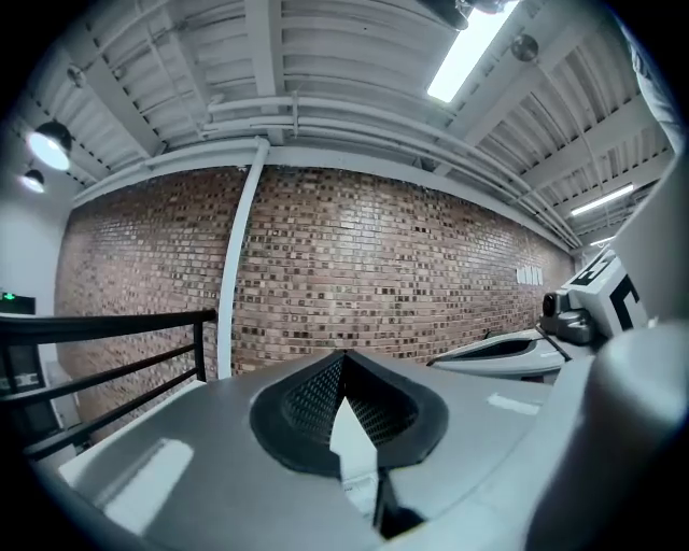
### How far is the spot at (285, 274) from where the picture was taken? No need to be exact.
1.2 m

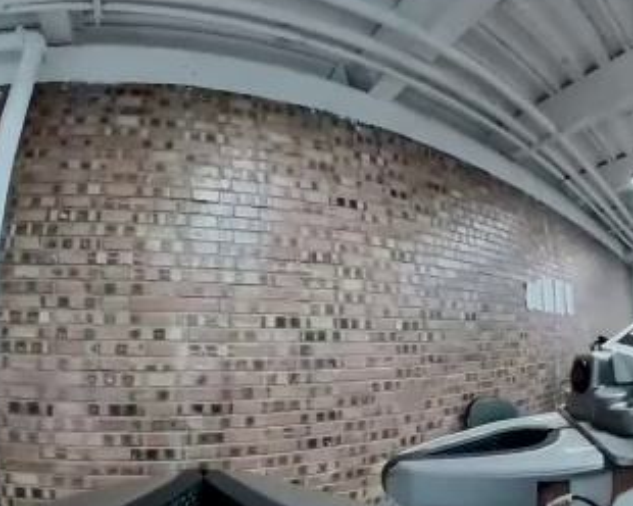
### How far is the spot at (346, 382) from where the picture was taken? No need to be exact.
1.4 m

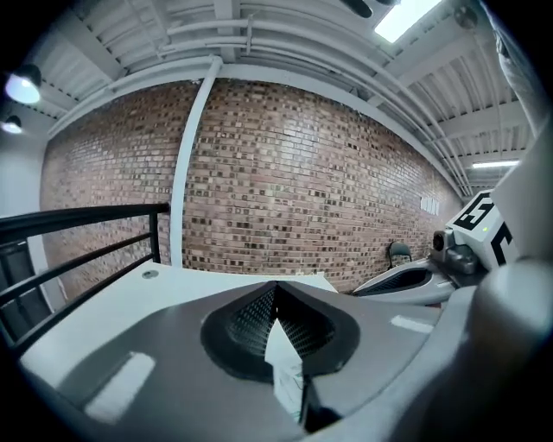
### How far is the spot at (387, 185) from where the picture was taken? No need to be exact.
1.4 m

